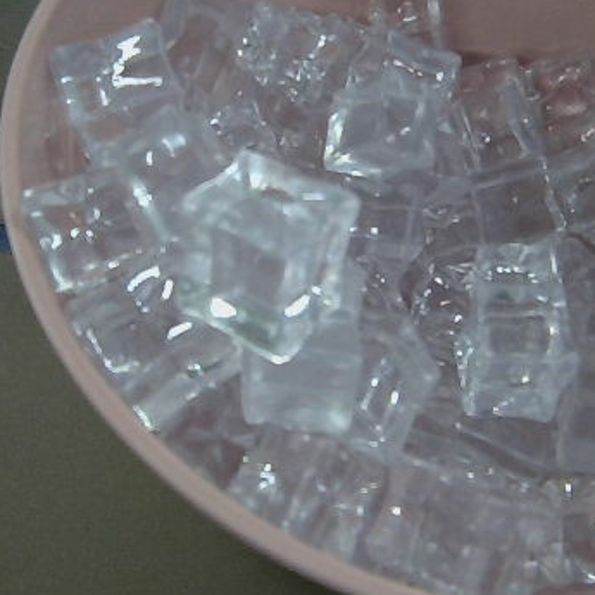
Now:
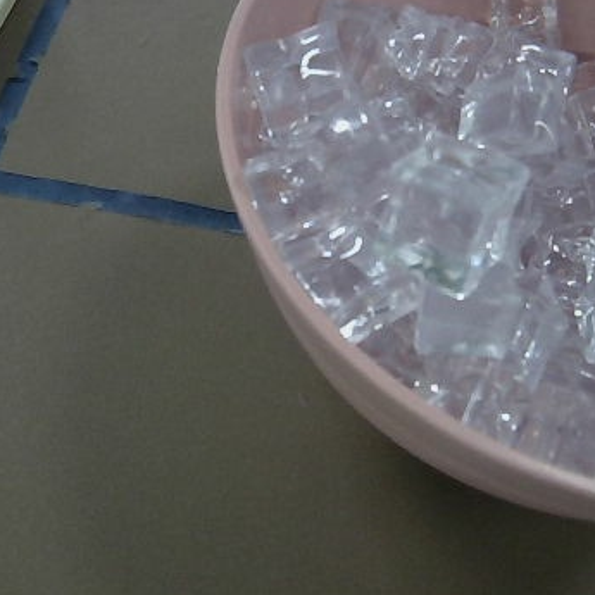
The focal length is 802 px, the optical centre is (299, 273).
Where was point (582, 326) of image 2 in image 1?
[462, 369]
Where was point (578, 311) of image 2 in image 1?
[458, 351]
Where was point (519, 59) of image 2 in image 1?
[395, 61]
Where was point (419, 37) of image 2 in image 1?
[276, 36]
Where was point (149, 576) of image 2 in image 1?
out of view
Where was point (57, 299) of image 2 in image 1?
out of view
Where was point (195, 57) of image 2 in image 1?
hidden
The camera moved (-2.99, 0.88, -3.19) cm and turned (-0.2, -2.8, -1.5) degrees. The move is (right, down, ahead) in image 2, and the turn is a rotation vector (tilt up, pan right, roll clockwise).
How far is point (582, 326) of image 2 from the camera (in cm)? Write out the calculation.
In image 1: (462, 369)
Lens distortion: small
Without the rotation = (462, 369) rotated by (0.2, 2.8, 1.5) degrees = (501, 372)
Shift in x = 501 − 582 = -81 px
Pixels from centre = 501 − 299 = 202 px
Depth = (focal length × move right − pixels from centre × move ahead) / shift = (802 × (-2.99) − 202 × (-3.19)) / (-81) = (-2397.98 − (-644.38)) / (-81) = -1753.6 / (-81) = 21.6 cm
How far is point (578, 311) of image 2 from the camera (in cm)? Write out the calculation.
In image 1: (458, 351)
Lens distortion: small
Without the rotation = (458, 351) rotated by (0.2, 2.8, 1.5) degrees = (497, 354)
Shift in x = 497 − 578 = -81 px
Pixels from centre = 497 − 299 = 198 px
Depth = (focal length × move right − pixels from centre × move ahead) / shift = (802 × (-2.99) − 198 × (-3.19)) / (-81) = (-2397.98 − (-631.62)) / (-81) = -1766.36 / (-81) = 21.8 cm
